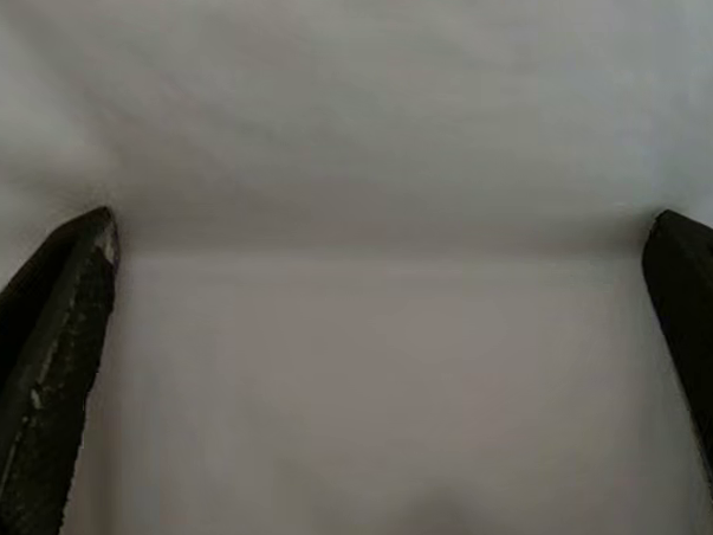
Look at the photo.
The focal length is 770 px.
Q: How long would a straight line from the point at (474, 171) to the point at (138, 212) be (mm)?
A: Best guess: 59 mm.
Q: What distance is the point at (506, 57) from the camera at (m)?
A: 0.138 m or so.
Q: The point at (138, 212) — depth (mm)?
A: Looks like 134 mm.
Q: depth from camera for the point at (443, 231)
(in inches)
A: Close to 5.4 in.
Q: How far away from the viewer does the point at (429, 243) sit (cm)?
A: About 13.9 cm.
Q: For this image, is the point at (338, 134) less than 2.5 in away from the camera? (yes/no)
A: no
